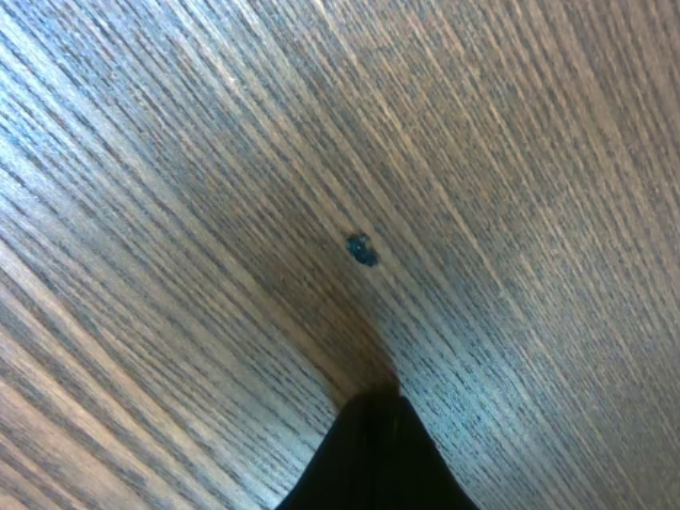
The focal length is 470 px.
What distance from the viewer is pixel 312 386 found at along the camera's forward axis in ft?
0.307

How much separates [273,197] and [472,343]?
48mm

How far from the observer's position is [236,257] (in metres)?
0.083

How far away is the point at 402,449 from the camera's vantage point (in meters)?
0.069

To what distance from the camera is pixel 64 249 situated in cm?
8.1

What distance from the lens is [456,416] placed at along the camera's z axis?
0.099 metres

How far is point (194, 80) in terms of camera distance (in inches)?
2.86

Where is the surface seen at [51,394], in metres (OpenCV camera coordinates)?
(-0.052, 0.025, 0.090)

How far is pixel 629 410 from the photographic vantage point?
103 mm

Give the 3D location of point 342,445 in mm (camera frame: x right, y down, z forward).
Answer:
(1, 29, 72)

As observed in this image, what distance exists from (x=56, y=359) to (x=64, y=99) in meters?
0.045

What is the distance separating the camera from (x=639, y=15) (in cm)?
7.3

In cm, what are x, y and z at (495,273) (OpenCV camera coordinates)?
(3.0, 0.3, 8.8)

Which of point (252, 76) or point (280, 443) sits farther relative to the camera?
point (280, 443)

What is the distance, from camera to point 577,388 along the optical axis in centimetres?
9.9

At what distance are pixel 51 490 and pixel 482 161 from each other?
0.104 meters

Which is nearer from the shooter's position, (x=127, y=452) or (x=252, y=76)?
(x=252, y=76)

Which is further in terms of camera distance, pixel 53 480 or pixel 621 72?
pixel 53 480

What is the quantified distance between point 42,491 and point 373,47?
10.4 cm

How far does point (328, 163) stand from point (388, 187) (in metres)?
0.011
